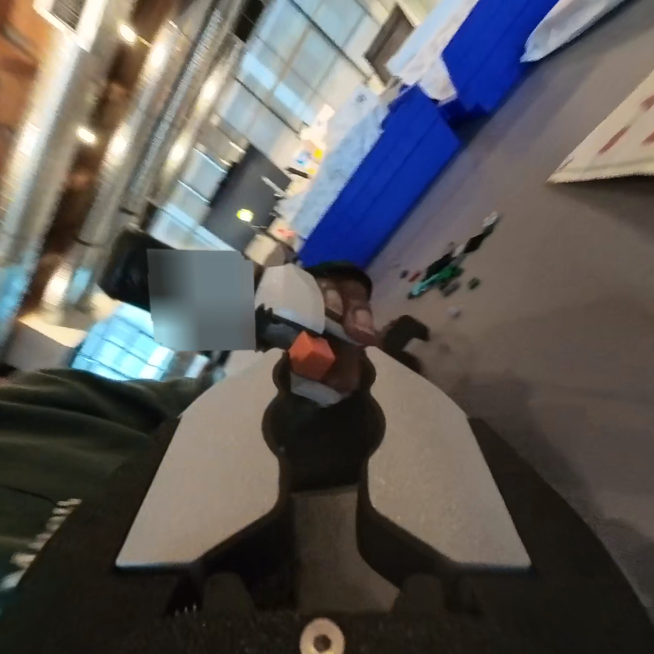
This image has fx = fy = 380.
(1) From this vantage point, how far off is the spot at pixel column 478, row 537?
Solution: Its depth is about 6.2 cm.
(2) From this vantage point, how far off is the spot at pixel column 172, row 545?
Solution: Its depth is about 6.0 cm.
(3) From this vantage point, how far off is the spot at pixel column 553, row 148?
Solution: Its depth is about 35.9 cm.
(4) From this vantage point, how far off is the spot at pixel column 127, row 252?
Solution: Its depth is about 23.1 cm.
(5) From this vantage point, how far off is the spot at pixel column 619, row 214?
Solution: Its depth is about 23.8 cm.
